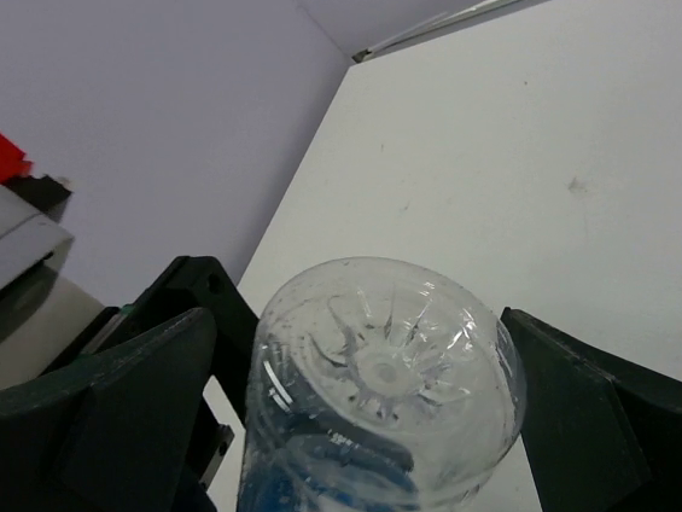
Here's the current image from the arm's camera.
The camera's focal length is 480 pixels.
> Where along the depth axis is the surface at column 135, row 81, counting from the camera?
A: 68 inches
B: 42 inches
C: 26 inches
C
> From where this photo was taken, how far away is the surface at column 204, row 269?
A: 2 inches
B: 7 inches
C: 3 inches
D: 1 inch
B
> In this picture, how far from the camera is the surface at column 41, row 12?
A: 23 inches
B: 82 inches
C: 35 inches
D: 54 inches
A
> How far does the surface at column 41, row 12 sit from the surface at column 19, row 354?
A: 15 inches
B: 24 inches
B
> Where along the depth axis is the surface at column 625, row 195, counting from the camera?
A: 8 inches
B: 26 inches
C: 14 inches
C
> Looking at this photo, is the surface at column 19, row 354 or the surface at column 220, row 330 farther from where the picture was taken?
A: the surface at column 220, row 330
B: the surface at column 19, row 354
A
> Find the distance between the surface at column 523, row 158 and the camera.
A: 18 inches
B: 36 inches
A
